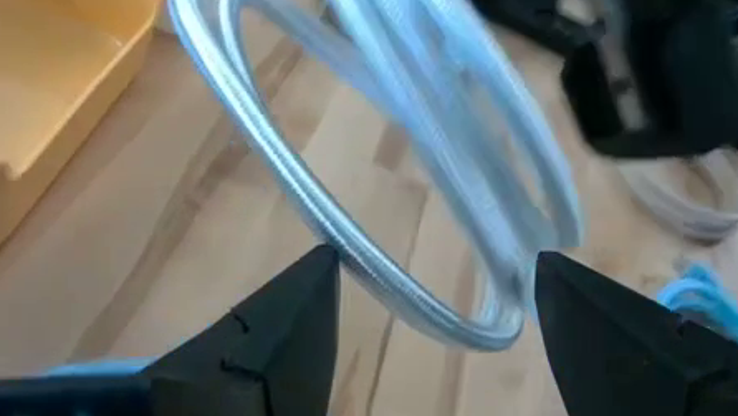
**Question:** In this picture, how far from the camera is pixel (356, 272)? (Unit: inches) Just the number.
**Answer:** 4.0

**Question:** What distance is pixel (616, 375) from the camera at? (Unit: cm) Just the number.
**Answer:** 7.3

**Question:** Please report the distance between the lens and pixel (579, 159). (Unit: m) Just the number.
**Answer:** 0.492

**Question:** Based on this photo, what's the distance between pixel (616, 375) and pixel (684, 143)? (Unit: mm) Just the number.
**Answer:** 108

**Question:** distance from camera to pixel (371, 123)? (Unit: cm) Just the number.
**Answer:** 41.5

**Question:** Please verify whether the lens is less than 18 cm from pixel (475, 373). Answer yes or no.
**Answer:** no

